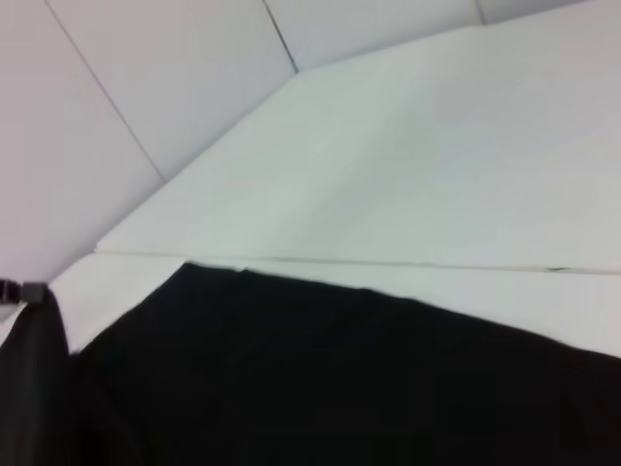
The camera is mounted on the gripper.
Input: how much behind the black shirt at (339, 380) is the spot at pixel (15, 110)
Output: The gap is 0.407 m.
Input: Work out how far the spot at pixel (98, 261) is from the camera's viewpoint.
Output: 0.834 m, roughly.
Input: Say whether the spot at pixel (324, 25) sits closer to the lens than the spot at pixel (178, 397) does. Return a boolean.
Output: False
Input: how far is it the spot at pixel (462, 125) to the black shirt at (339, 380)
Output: 0.375 m
